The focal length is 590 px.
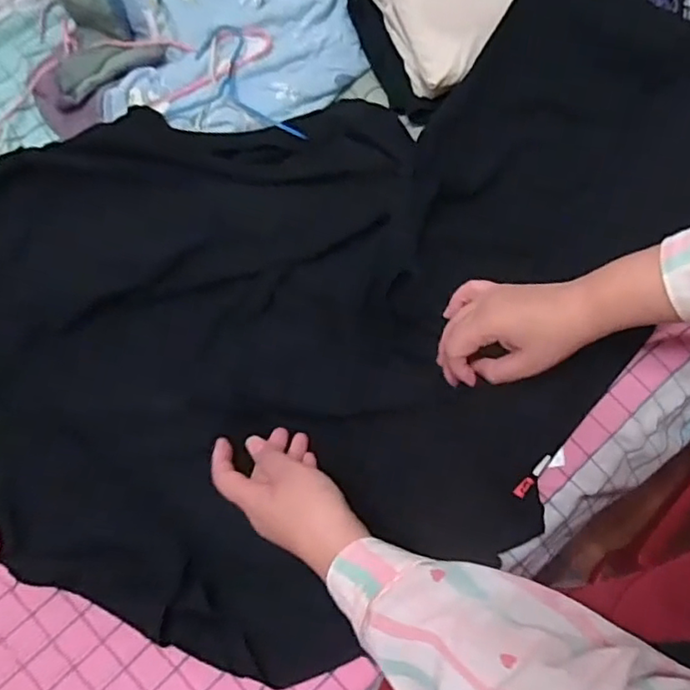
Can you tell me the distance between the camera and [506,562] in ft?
1.639

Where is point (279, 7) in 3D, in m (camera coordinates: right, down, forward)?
(-0.062, -0.381, 0.733)

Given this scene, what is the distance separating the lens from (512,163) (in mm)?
639

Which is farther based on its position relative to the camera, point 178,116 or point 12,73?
point 12,73

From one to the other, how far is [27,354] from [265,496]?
1.093 feet

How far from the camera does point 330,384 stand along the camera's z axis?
1.875ft

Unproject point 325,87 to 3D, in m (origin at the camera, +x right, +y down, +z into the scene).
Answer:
(-0.011, -0.294, 0.722)

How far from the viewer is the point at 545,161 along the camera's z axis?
634 mm

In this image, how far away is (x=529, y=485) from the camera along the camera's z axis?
502 millimetres

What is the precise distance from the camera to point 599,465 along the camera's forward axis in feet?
1.691

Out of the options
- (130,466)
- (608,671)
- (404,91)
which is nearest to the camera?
(608,671)

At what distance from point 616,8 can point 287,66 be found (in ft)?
1.232

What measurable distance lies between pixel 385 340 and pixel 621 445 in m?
0.252

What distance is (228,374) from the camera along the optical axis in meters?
0.598

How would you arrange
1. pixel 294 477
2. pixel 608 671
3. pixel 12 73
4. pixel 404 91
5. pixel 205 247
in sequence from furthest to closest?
1. pixel 12 73
2. pixel 404 91
3. pixel 205 247
4. pixel 294 477
5. pixel 608 671

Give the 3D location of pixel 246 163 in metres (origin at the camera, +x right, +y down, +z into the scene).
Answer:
(-0.094, -0.190, 0.680)

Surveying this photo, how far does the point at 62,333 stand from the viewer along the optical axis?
2.177ft

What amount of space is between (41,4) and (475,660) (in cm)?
90.4

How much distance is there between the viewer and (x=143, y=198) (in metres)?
0.692

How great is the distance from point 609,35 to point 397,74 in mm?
247

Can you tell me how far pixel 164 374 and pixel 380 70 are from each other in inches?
17.37

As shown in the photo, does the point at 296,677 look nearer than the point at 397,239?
Yes

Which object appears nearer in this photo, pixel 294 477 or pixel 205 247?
pixel 294 477
